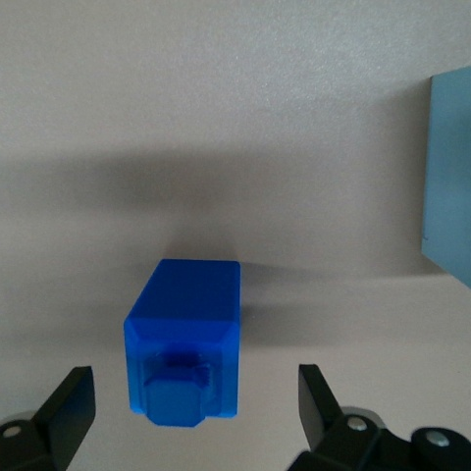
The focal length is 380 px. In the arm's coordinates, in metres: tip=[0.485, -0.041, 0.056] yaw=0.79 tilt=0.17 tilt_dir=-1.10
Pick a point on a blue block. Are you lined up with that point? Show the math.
Blue block: at (183, 324)
Spot straight below the gripper: (199, 366)
Error right in the picture ≈ -0.006 m
Error up in the picture ≈ 0.020 m
Picture right, in the arm's axes = (cos(yaw), sin(yaw)) = (cos(0.79), sin(0.79)) = (0.704, 0.710)
Picture up, in the arm's axes = (-sin(yaw), cos(yaw)) = (-0.710, 0.704)
Move = error right · picture right + error up · picture up = -0.006 · (0.704, 0.710) + 0.020 · (-0.710, 0.704) = (-0.018, 0.010) m
Target = tip + move = (0.485, -0.041) + (-0.018, 0.010) = (0.467, -0.031) m
Length of the move = √((-0.018)² + 0.010²) = 0.021 m
Lined up (within 0.02 m)? 0.021 ≥ 0.02, so no
